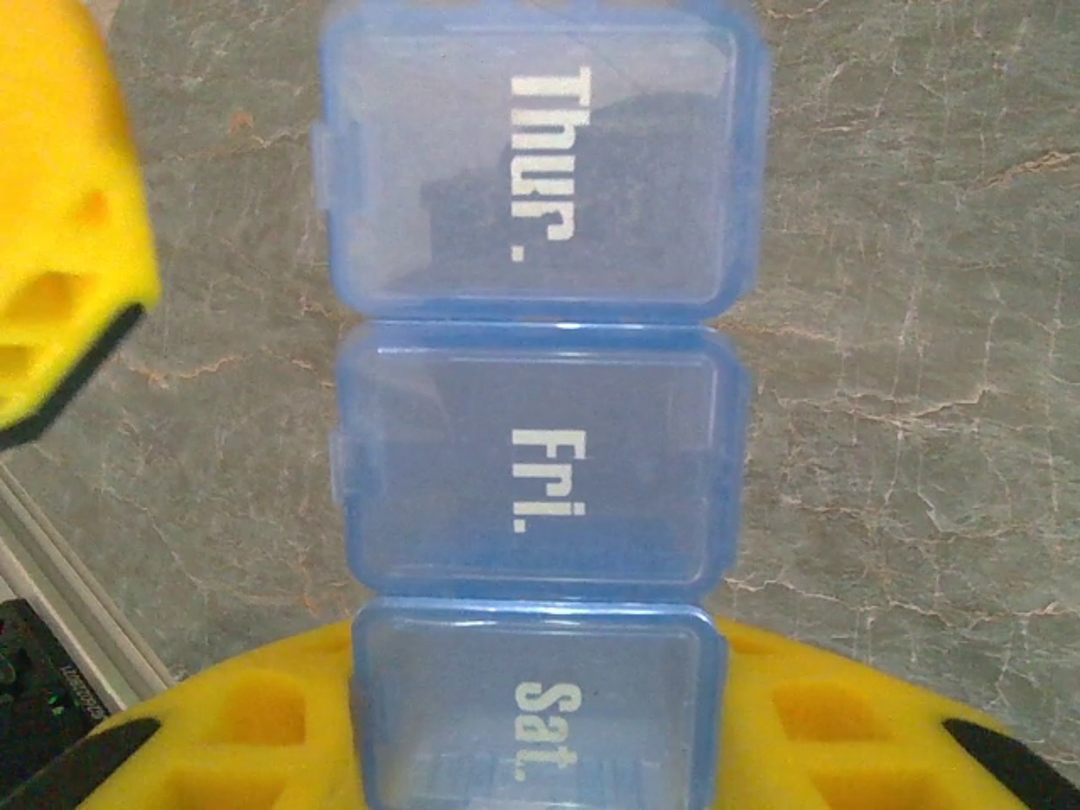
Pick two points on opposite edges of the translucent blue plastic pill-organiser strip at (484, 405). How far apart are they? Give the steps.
Physical size ~ 3.9 cm
Opposite edges: (340, 405), (746, 405)
Size in pixels = 746 - 340 = 406 px
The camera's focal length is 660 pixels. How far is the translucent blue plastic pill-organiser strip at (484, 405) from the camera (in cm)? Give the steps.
Distance from the camera = focal length * physical size / size in pixels = 660 * 3.9 / 406 = 6.3 cm
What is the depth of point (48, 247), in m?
0.07
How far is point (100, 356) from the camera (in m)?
0.10
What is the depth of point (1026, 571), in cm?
17.5
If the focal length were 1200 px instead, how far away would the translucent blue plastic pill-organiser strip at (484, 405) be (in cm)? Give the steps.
Distance from the camera = focal length * physical size / size in pixels = 1200 * 3.9 / 406 = 11.5 cm
